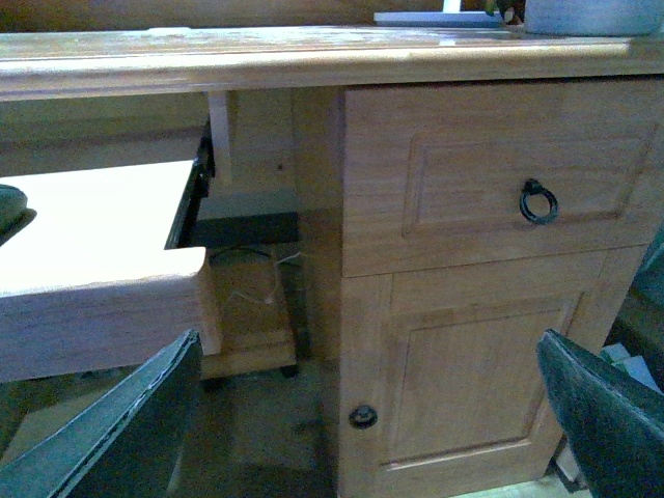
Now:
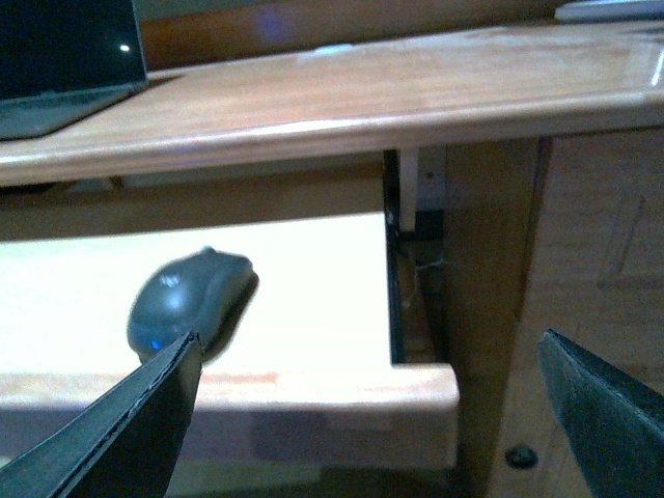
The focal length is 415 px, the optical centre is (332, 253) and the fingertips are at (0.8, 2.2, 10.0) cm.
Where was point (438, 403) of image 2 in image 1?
[183, 275]
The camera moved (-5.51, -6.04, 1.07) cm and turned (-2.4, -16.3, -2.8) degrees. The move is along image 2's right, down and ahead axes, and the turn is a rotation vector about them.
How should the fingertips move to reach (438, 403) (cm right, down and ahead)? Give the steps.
Match in image 1: (183, 275)
Lens distortion: small
Corrected for the turn = (183, 275) rotated by (2.4, 16.3, 2.8) degrees = (307, 253)
Disparity in y = 253 - 403 = -150 px
Pixels from centre = 253 - 253 = 0 px
Depth = (focal length · move down - pixels from centre · move ahead) / disparity = (415 · (-6.04) - 0 · 1.07) / (-150) = (-2506.6 - 0) / (-150) = -2506.6 / (-150) = 16.7 cm
Right of the camera = (x - centre x) · depth / focal length = (438 - 332) · 16.7 / 415 = 4.3 cm
Down from the camera = (y - centre y) · depth / focal length = (403 - 253) · 16.7 / 415 = 6.0 cm
From the fingertips = (right, down, depth) - fingertips = (4.3, 6.0, 16.7) - (0.8, 2.2, 10.0) = (3.5, 3.8, 6.7) cm
Between the fingers? no
